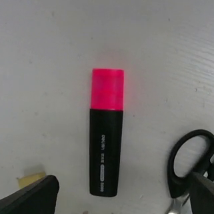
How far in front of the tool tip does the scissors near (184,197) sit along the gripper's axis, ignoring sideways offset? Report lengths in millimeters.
Something like 26 millimeters.

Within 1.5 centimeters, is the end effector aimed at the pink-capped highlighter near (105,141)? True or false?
false

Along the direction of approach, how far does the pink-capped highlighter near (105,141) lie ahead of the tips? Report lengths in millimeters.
Around 58 millimeters to go.

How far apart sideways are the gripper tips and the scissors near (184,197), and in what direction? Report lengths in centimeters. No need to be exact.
Best guess: 5 centimeters to the right.

